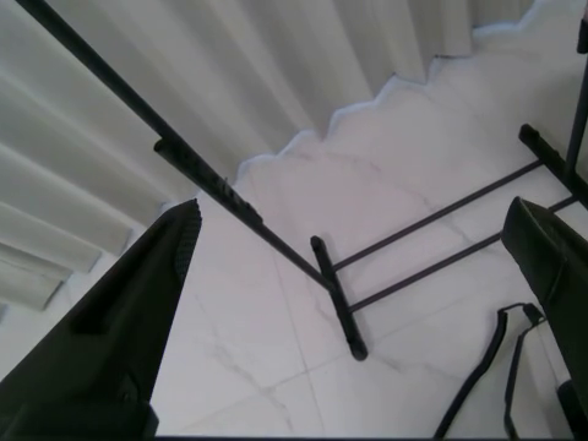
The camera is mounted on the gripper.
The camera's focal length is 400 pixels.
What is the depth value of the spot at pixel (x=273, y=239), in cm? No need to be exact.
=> It's roughly 87 centimetres from the lens.
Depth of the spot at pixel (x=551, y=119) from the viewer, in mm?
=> About 1152 millimetres from the camera.
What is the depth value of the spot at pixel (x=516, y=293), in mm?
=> The spot at pixel (x=516, y=293) sits about 971 millimetres away.
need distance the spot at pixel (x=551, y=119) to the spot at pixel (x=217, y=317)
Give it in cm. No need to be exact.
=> The distance is about 122 centimetres.
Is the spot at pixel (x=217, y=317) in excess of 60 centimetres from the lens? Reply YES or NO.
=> YES
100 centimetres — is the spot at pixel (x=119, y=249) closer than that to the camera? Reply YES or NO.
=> NO
